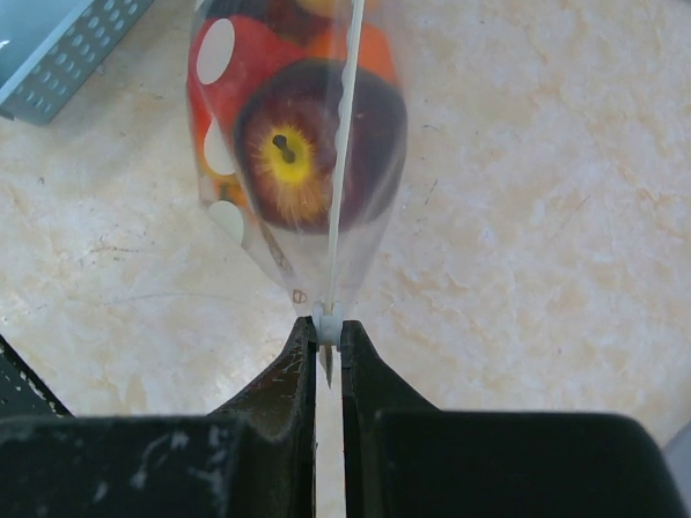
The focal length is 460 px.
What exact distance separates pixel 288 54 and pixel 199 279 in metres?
0.215

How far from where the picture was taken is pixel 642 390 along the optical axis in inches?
18.36

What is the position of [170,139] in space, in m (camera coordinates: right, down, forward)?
(-0.131, -0.090, 0.338)

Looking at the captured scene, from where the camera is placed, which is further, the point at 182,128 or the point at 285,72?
the point at 182,128

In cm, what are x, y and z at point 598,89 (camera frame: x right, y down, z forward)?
(24.5, -16.4, 43.1)

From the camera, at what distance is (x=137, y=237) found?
13.24 inches

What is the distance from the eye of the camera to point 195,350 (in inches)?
13.83

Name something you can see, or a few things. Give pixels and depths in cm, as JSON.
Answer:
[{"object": "food", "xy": [318, 141], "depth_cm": 16.7}, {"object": "whitish zipper", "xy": [345, 113], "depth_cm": 16.0}]

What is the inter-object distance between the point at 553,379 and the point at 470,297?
0.409 feet

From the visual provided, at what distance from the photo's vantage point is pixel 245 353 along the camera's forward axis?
361mm

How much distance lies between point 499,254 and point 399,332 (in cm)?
11.7

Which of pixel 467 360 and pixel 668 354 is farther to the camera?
pixel 668 354

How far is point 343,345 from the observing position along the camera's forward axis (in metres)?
0.111

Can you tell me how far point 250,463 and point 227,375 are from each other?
34.6 centimetres

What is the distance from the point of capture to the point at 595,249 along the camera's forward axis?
44.1 cm

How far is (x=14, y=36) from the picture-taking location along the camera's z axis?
1.005 feet

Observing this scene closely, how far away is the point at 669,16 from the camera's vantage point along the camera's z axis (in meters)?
0.447

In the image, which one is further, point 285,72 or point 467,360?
point 467,360
